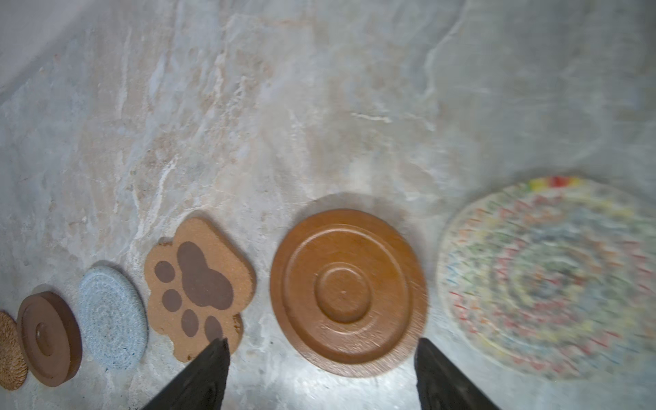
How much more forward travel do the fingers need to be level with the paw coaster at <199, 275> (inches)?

4.0 in

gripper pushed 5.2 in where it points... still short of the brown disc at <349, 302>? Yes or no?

no

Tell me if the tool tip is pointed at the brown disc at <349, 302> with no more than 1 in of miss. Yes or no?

no

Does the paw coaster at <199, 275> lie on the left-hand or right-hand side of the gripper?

left

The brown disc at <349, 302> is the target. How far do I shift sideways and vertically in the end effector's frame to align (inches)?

1.0 in right and 1.3 in down

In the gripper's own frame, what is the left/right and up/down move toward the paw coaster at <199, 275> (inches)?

4.0 in left and 1.7 in down

